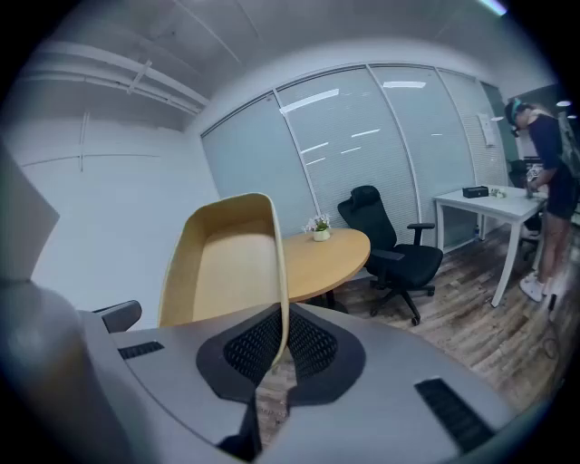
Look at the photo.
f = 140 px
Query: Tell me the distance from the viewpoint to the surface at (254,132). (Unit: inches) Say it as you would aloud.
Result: thirty-nine inches
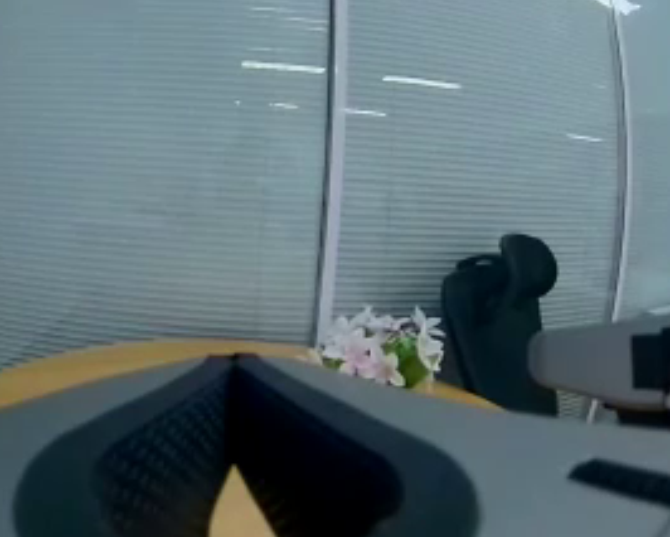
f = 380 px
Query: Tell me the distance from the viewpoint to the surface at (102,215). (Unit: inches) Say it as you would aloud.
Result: twenty-six inches
